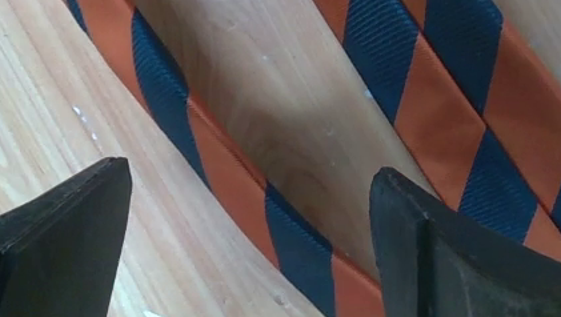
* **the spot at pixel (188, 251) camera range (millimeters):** 190
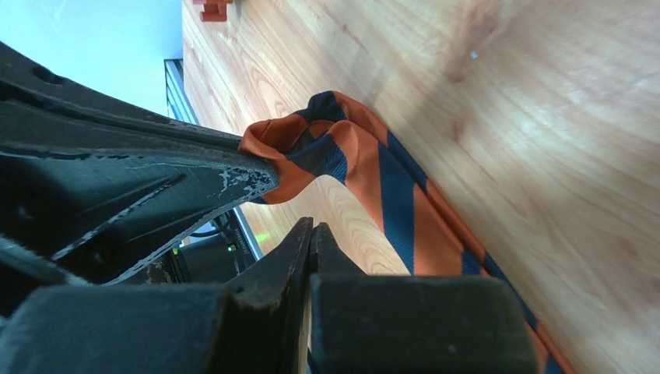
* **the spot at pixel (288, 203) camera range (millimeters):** 264
